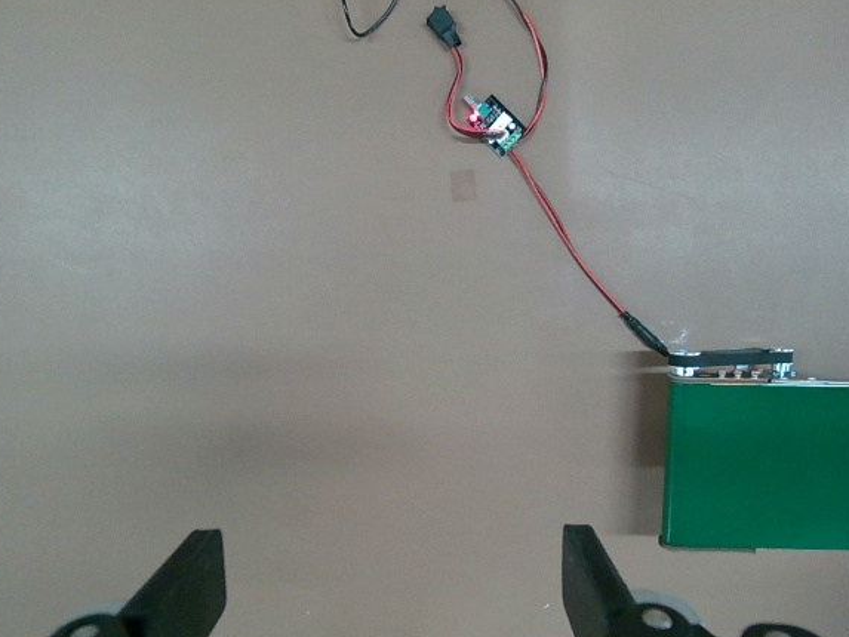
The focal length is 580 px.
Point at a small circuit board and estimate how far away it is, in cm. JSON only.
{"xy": [489, 116], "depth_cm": 53.9}
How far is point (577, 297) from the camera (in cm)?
56.1
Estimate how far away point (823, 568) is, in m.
0.578
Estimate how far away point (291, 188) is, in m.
0.561
